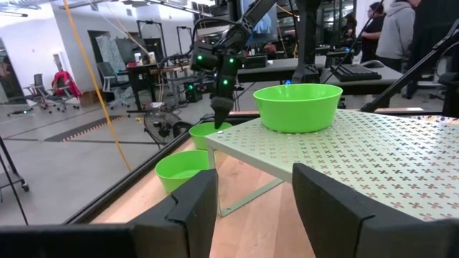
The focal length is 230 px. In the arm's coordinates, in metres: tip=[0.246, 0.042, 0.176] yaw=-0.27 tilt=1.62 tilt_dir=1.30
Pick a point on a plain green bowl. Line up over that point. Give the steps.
Plain green bowl: at (297, 106)
Spot straight below the gripper: (258, 250)
Offset right in the picture ≈ 0.068 m
Offset up in the picture ≈ 0.177 m
Picture right, in the arm's axes = (cos(yaw), sin(yaw)) = (cos(-0.27), sin(-0.27)) = (0.964, -0.267)
Picture up, in the arm's axes = (-sin(yaw), cos(yaw)) = (0.267, 0.964)
Move = offset right × picture right + offset up × picture up = 0.068 × (0.964, -0.267) + 0.177 × (0.267, 0.964) = (0.113, 0.152) m
Target = tip + move = (0.246, 0.042) + (0.113, 0.152) = (0.359, 0.194) m
Distance to move = √(0.113² + 0.152²) = 0.189 m
Lined up to begin with (within 0.02 m)? 0.189 ≥ 0.02, so no
